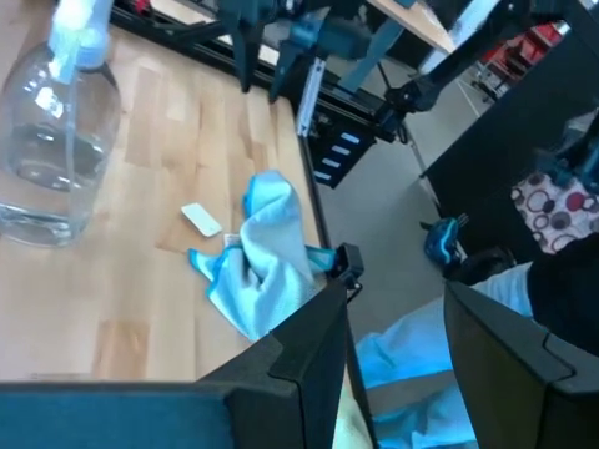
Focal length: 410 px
Q: Would shifting the gripper to the right, as the camera sees it, shrink its sideways misalignment with the bottle at (x=55, y=125)?
A: no
Q: A card covers exactly one half of the image, left or right. Which half must it be if the bottle at (x=55, y=125) is showing?
A: right
